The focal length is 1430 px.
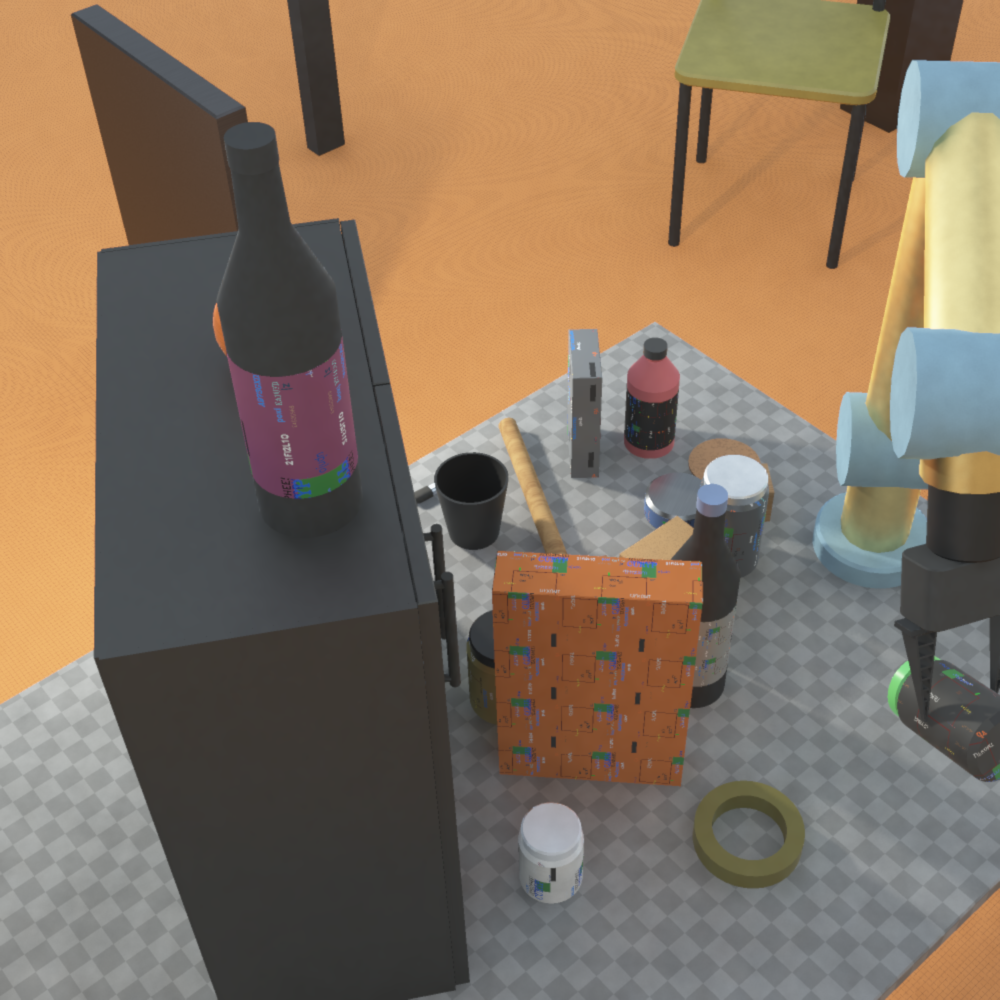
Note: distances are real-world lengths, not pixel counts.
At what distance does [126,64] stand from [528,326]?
107.6cm

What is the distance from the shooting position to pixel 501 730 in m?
1.48

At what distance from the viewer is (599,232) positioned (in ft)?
11.50

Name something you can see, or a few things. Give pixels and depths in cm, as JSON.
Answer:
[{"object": "jar", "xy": [953, 717], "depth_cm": 124.2}, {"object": "bottle", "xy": [285, 353], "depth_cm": 89.5}]

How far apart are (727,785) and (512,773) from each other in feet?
0.75

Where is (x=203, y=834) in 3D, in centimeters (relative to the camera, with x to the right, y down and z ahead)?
(-23.0, 25.9, 110.4)

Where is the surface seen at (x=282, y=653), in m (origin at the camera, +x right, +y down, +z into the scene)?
(-0.148, 0.105, 0.972)

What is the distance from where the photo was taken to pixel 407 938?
4.198ft

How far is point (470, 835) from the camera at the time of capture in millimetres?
1487

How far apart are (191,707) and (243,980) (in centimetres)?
40.1

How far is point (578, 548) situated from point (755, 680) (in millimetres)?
284

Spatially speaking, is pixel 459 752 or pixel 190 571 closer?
pixel 190 571

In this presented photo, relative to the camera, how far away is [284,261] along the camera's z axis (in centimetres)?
86.9

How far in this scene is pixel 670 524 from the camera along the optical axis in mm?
1696

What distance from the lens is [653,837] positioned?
4.855 ft

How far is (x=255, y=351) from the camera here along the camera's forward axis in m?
0.90

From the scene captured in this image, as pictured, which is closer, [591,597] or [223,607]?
[223,607]

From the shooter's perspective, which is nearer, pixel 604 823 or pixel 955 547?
pixel 955 547
